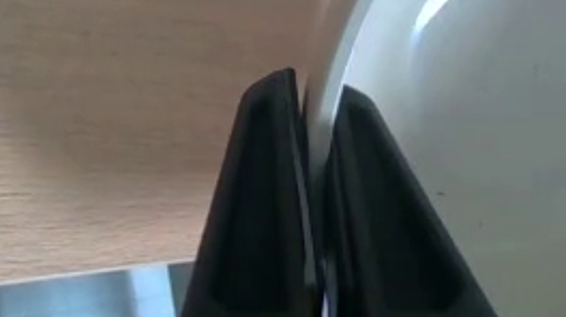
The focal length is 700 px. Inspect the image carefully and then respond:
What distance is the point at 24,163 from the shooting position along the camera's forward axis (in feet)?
0.434

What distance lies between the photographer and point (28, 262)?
0.133 metres

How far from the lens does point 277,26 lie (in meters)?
0.186

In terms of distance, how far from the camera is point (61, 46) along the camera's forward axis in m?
0.138

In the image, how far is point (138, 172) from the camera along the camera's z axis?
0.152 metres

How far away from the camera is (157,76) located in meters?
0.156

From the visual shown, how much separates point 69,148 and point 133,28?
0.102ft

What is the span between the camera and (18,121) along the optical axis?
131 millimetres

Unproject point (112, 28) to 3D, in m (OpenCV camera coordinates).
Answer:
(-0.037, -0.028, 0.148)

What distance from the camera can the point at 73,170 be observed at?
5.52 inches

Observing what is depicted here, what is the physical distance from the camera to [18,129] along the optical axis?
131mm

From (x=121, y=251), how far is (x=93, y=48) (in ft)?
0.143

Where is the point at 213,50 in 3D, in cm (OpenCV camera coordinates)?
(-1.7, -2.7, 16.9)

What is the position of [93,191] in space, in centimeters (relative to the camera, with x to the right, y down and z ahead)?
(-4.0, 0.7, 14.4)

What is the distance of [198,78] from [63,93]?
0.036m
